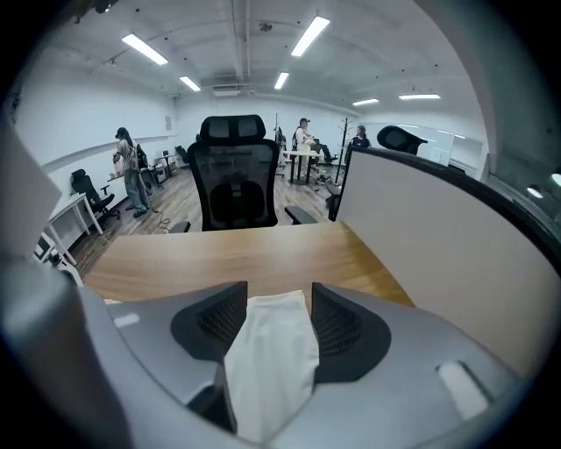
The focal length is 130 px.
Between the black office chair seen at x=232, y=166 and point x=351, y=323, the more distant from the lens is the black office chair seen at x=232, y=166.
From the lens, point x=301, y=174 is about 147.3 inches away.
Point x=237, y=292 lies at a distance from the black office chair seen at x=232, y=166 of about 30.3 inches.
